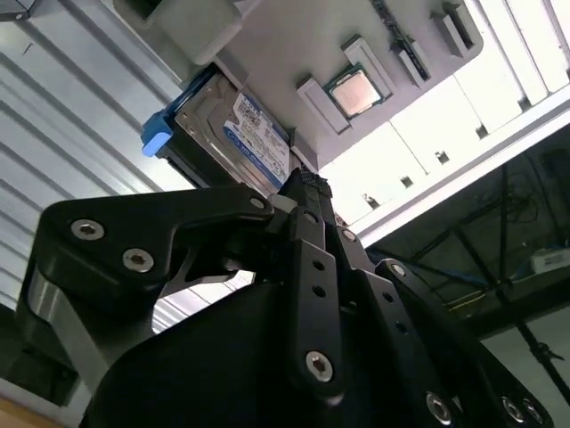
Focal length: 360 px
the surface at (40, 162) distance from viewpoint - 14.0 in
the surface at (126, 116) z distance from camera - 12.8 in
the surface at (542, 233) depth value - 53.7 in
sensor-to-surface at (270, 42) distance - 11.1 in
